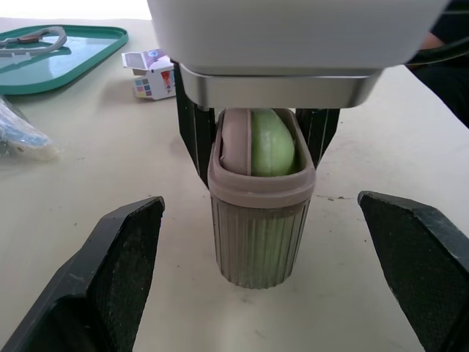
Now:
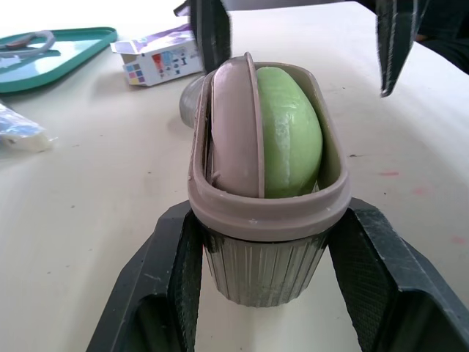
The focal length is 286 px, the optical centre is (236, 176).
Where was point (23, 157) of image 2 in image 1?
[30, 165]
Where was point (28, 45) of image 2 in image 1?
[39, 40]
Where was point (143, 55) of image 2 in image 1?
[152, 71]
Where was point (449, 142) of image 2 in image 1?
[432, 193]
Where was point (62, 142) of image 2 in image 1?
[68, 154]
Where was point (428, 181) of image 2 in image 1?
hidden
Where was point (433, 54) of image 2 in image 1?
[431, 94]
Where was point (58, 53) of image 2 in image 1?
[69, 52]
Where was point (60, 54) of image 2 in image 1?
[70, 53]
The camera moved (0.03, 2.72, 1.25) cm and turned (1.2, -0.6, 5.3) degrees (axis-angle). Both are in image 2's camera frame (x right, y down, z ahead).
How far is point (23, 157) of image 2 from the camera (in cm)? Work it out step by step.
In image 1: (30, 165)
Lens distortion: too large to triangulate
Depth by eye ≈ 22.5 cm
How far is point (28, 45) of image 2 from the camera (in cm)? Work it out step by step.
In image 1: (39, 40)
Lens distortion: too large to triangulate
Depth by eye ≈ 42.1 cm
